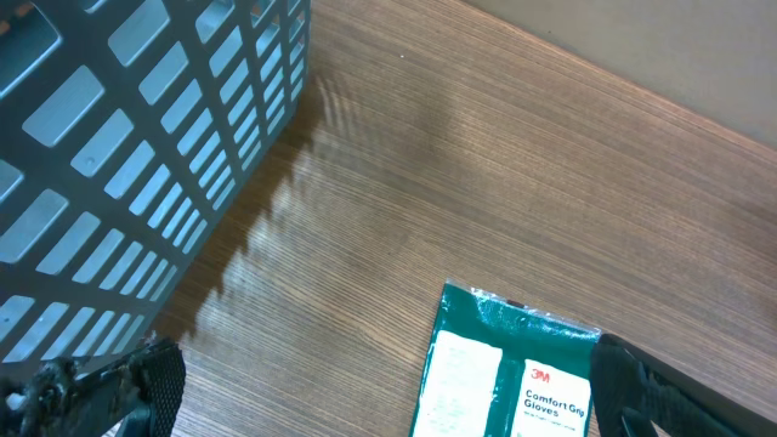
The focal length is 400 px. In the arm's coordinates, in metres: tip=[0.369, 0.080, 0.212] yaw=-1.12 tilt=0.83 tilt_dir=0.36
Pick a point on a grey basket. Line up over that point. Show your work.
Grey basket: at (152, 84)
Where the gripper would land: (355, 368)
Gap right in the picture ≈ -0.092 m
Gap up in the picture ≈ 0.103 m
Picture right, in the arm's axes = (cos(yaw), sin(yaw)) = (cos(-1.12), sin(-1.12)) = (0.436, -0.900)
Picture up, in the arm's axes = (-sin(yaw), cos(yaw)) = (0.900, 0.436)
Move = gap right × picture right + gap up × picture up = -0.092 × (0.436, -0.900) + 0.103 × (0.900, 0.436) = (0.053, 0.128) m
Goal = tip + move = (0.369, 0.080) + (0.053, 0.128) = (0.422, 0.208) m
Distance to move = √(0.053² + 0.128²) = 0.139 m
Already lined up (within 0.02 m)? 0.139 ≥ 0.02, so no
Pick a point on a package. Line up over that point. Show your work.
Package: at (505, 387)
Where the gripper would land: (355, 368)
Gap right in the picture ≈ 0.115 m
Gap up in the picture ≈ -0.012 m
Picture right, in the arm's axes = (cos(yaw), sin(yaw)) = (cos(-1.12), sin(-1.12)) = (0.436, -0.900)
Picture up, in the arm's axes = (-sin(yaw), cos(yaw)) = (0.900, 0.436)
Move = gap right × picture right + gap up × picture up = 0.115 × (0.436, -0.900) + (-0.012) × (0.900, 0.436) = (0.039, -0.109) m
Goal = tip + move = (0.369, 0.080) + (0.039, -0.109) = (0.408, -0.029) m
Distance to move = √(0.039² + (-0.109)²) = 0.116 m
Already lined up (within 0.02 m)? 0.116 ≥ 0.02, so no
